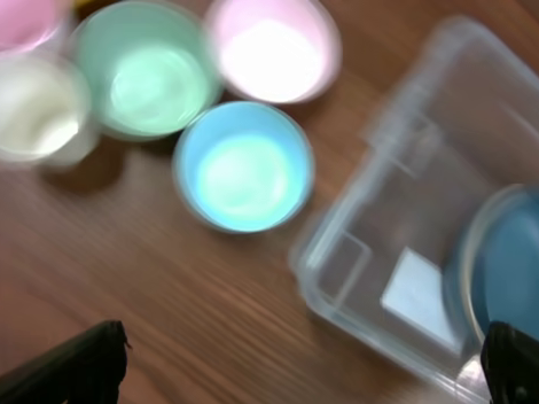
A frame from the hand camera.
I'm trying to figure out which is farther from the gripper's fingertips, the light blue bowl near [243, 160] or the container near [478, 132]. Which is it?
The container
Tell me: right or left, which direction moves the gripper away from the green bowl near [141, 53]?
Right
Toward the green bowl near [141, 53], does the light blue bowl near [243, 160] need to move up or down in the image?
Up
